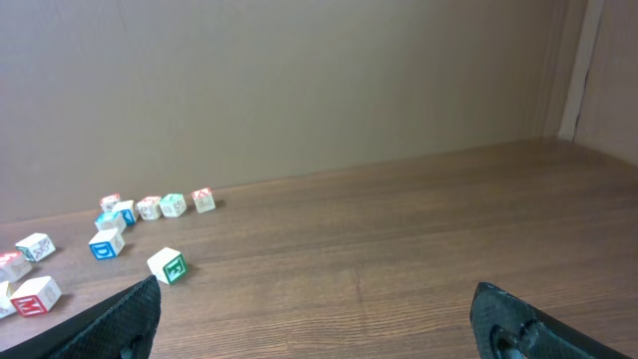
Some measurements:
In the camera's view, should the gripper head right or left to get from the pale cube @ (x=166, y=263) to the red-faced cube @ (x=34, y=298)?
left
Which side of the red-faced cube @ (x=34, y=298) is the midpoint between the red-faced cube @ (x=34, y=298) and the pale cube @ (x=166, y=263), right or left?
right
